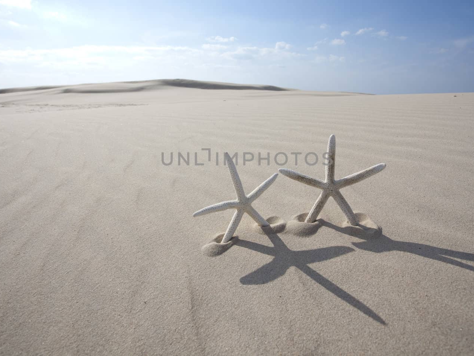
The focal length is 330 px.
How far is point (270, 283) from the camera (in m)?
0.359
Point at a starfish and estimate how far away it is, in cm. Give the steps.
Pixel: (333, 185)
Edge pixels: (279, 172), (384, 168)
Size in pixels = √((384 − 279)² + (172 − 168)²) = 105 px
Actual size ≈ 13.5 cm
Depth = focal length × actual size ÷ size in pixels = 330 × 13.5 ÷ 105 = 42.4 cm
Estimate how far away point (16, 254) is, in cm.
42.0
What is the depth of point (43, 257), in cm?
41.5
